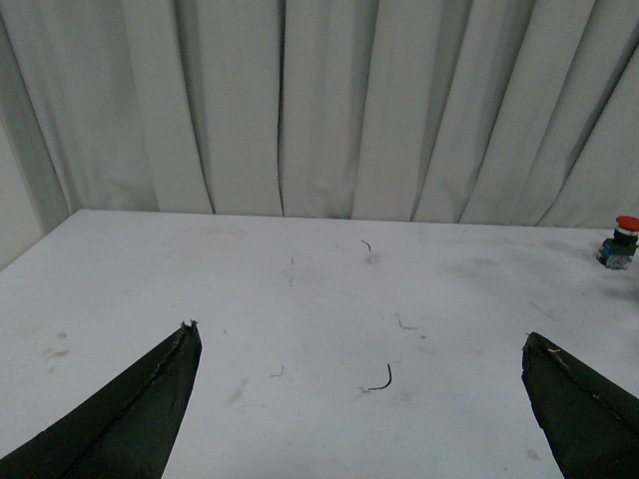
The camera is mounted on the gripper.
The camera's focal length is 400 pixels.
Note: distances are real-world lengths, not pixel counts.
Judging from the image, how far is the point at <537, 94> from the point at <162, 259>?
The straight-line distance between the point at <537, 94> and the point at <162, 259> is 584 mm.
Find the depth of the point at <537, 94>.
The distance from the camera to the point at <537, 94> is 552 mm.
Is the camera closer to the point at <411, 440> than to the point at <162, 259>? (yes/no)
yes
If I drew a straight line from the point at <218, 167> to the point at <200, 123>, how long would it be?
Measured point to point, the point at <218, 167> and the point at <200, 123> are 73 mm apart.
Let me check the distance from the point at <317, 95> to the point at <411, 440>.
A string stretched from the point at <317, 95> to the point at <411, 440> would measure 452 mm.
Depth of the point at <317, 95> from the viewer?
From the lens, the point at <317, 95> is about 567 mm away.
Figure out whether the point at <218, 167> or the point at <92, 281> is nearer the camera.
Of the point at <92, 281> and the point at <218, 167>, the camera is closer to the point at <92, 281>.
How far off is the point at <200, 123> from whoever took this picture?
The camera's distance to the point at <200, 123> comes out to 601 mm.
